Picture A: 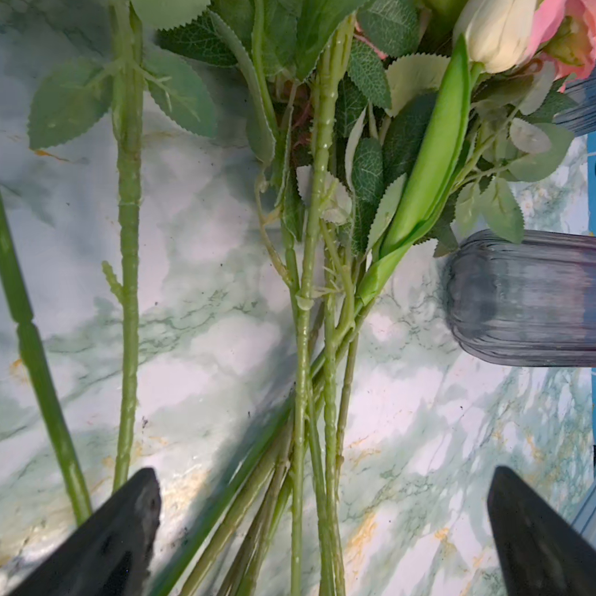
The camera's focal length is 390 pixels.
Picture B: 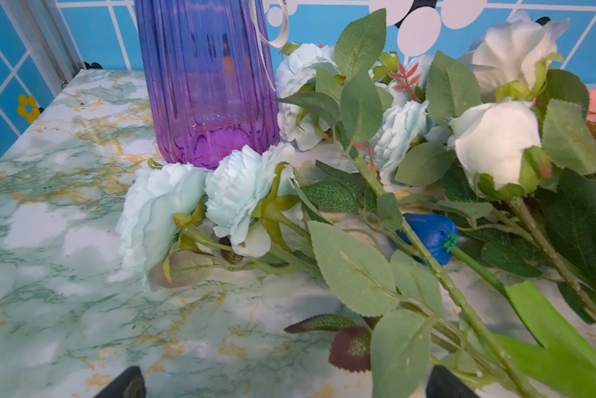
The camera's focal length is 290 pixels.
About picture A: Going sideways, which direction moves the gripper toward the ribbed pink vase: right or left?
right
